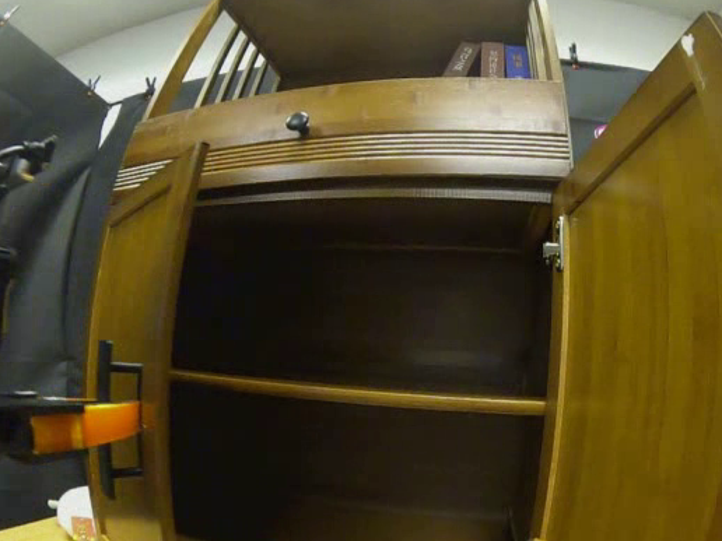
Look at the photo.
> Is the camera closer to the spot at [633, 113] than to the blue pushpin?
not found
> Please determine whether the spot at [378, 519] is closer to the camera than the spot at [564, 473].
no
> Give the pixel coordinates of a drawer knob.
[298, 122]
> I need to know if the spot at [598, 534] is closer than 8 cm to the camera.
no
